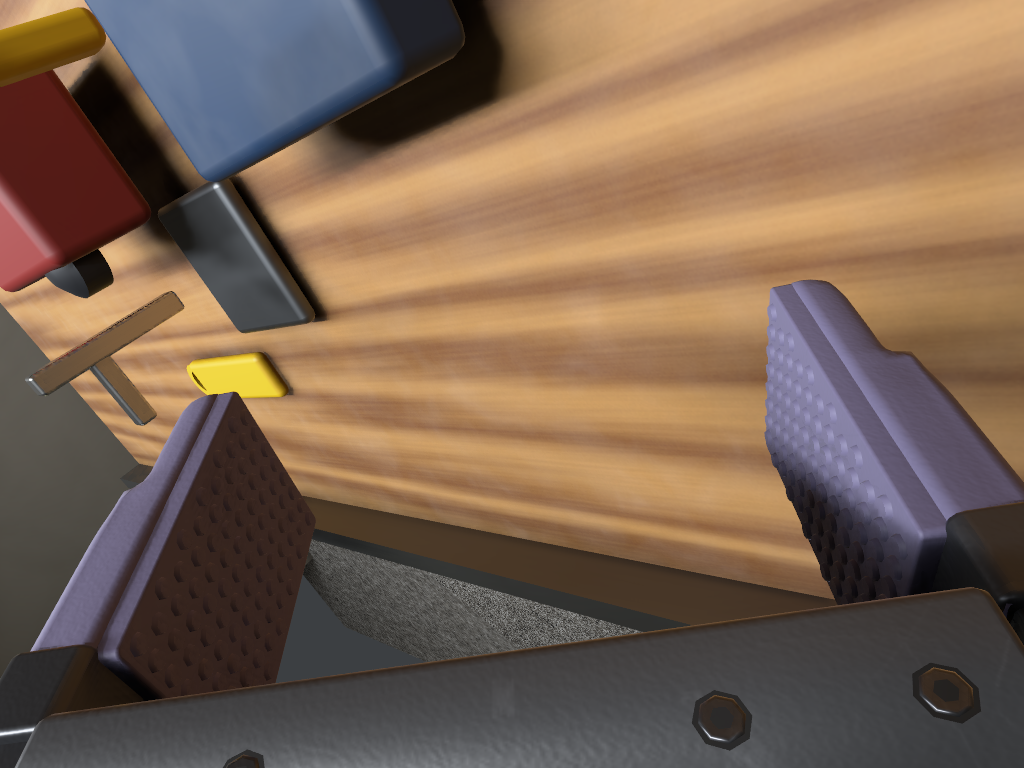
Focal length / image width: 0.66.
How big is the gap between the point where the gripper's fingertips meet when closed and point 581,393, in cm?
28.6

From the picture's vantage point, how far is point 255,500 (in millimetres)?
123

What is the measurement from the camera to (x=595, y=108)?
29.3 cm

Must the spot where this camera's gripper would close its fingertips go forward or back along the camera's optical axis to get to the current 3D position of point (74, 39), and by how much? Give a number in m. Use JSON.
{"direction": "forward", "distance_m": 0.074}

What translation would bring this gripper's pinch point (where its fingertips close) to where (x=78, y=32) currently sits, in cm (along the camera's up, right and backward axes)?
(11.2, -13.1, -7.4)

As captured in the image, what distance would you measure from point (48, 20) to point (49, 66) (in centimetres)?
1.3

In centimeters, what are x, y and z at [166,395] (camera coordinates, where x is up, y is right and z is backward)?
(-1.5, -45.6, -90.1)

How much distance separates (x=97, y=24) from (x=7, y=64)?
1.19 inches

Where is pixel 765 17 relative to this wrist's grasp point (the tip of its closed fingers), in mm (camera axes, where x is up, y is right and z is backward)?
(133, 87, -105)

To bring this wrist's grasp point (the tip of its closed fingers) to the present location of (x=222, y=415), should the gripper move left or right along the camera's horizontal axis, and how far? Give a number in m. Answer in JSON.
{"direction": "left", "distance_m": 0.051}

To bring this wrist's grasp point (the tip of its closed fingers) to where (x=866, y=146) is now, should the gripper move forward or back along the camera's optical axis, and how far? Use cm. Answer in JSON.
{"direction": "forward", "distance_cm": 11.1}

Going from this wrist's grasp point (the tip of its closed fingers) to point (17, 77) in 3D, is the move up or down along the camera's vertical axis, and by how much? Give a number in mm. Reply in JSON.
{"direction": "up", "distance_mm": 96}

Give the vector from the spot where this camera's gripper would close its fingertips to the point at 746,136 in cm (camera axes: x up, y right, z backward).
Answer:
(10.2, 9.0, -13.3)

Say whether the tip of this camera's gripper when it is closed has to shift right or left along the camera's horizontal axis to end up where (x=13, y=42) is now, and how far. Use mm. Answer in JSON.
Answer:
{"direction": "left", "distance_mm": 142}

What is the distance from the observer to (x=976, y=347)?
26.3cm

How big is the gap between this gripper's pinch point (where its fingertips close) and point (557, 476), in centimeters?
36.0

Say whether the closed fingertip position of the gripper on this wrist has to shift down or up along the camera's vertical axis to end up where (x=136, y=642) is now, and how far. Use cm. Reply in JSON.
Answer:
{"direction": "down", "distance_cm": 2.7}

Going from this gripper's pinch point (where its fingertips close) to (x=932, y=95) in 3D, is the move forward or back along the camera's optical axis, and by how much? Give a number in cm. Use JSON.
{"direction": "forward", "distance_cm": 9.1}

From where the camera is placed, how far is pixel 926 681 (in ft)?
0.182
